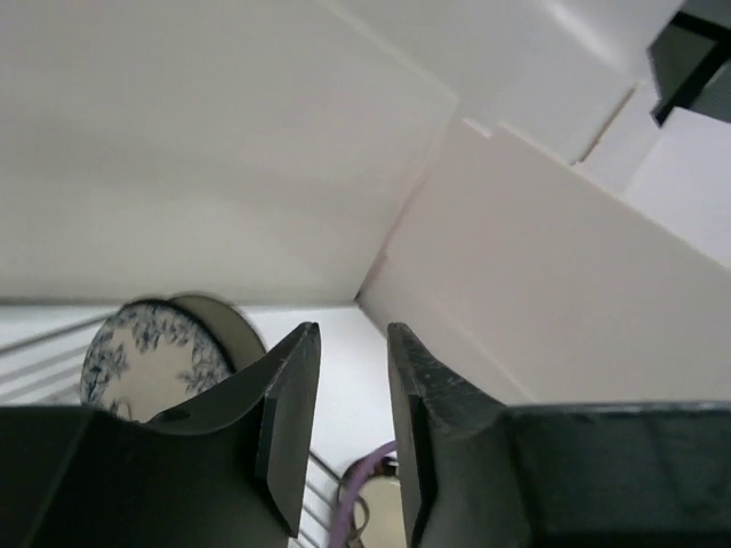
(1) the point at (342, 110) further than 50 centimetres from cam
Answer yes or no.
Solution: yes
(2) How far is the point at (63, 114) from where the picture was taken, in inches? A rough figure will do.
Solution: 21
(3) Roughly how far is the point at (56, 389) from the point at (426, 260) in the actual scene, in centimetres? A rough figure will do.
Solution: 76
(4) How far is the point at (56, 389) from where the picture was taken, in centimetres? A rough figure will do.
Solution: 56
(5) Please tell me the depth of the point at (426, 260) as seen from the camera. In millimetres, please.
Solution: 1066
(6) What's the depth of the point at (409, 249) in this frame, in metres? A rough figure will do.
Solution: 1.10
